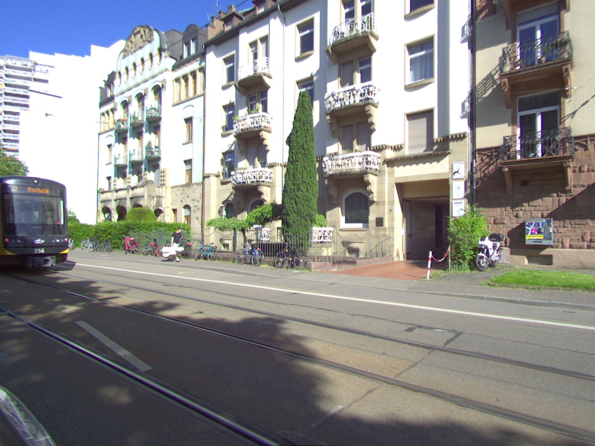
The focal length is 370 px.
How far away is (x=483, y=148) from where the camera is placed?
16.1 metres

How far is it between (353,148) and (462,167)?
5.85 m

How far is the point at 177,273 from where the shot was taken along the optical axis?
1444 centimetres

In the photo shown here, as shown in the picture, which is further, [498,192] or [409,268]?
[498,192]

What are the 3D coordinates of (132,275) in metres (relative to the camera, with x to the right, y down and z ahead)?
(-5.94, 1.83, 13.55)

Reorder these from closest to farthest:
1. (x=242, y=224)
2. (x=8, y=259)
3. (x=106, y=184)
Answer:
(x=8, y=259) < (x=242, y=224) < (x=106, y=184)

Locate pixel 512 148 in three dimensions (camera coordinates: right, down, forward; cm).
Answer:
(903, -305, 1535)

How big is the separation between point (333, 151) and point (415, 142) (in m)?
4.61

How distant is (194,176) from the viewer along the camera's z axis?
30174 mm

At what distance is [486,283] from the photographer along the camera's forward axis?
10618 mm

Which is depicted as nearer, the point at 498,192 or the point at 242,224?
the point at 498,192

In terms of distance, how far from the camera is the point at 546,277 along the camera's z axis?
1041cm

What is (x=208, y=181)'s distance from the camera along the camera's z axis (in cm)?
2871

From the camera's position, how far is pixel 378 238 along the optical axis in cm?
1894

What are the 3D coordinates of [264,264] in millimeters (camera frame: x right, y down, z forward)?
(-1427, 1763, 16170)

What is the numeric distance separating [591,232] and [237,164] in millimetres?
20800

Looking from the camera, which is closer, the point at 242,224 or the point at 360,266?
the point at 360,266

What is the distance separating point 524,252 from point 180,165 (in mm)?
26087

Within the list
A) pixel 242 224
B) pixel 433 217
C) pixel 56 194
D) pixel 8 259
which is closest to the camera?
pixel 8 259

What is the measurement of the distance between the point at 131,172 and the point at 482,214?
3007 centimetres

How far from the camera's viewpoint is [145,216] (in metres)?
26.8

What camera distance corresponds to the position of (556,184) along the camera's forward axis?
1434 cm

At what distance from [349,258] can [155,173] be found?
23.1 meters
